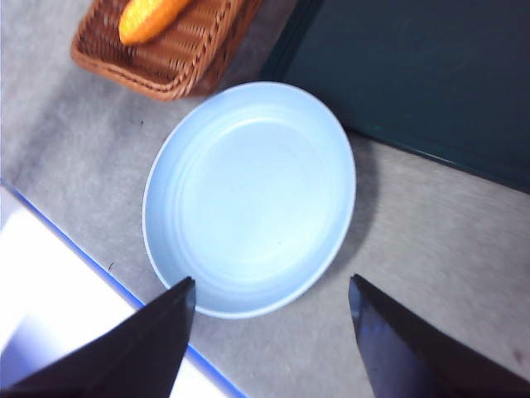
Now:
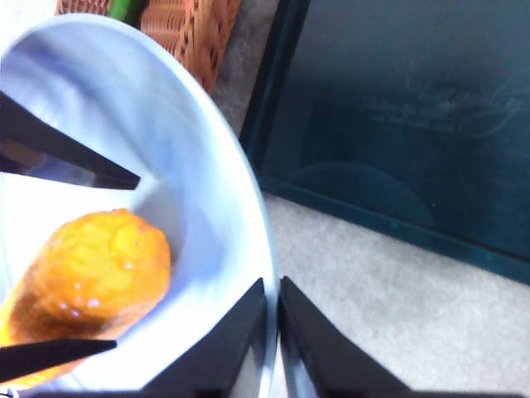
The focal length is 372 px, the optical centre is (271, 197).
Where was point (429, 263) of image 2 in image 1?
[397, 157]
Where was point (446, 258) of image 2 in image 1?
[410, 153]
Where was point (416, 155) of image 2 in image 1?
[401, 82]
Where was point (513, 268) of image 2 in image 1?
[455, 158]
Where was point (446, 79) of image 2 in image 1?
[431, 33]
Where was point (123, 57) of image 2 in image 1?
out of view
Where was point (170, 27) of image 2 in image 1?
out of view
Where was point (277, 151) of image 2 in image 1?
[295, 74]
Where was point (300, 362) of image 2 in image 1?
on the gripper
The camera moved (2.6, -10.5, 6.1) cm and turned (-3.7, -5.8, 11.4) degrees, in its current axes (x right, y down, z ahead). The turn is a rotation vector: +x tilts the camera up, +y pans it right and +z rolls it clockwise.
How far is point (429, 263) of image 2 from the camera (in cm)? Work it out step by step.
Same point in image 1: (397, 157)
Lens distortion: small
Corrected for the turn = (397, 157) rotated by (3.7, 5.8, -11.4) degrees = (429, 101)
Parallax in y = 101 - 263 = -162 px
Pixels from centre = 101 - 197 = -96 px
Depth = (focal length * move down - pixels from centre * move ahead) / parallax = (372 * (-10.5) - (-96) * 6.1) / (-162) = (-3906 - (-585.6)) / (-162) = -3320.4 / (-162) = 20.5 cm
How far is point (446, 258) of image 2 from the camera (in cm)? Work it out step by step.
Same point in image 1: (410, 153)
Lens distortion: small
Corrected for the turn = (410, 153) rotated by (3.7, 5.8, -11.4) degrees = (442, 94)
Parallax in y = 94 - 258 = -164 px
Pixels from centre = 94 - 197 = -103 px
Depth = (focal length * move down - pixels from centre * move ahead) / parallax = (372 * (-10.5) - (-103) * 6.1) / (-164) = (-3906 - (-628.3)) / (-164) = -3277.7 / (-164) = 20.0 cm
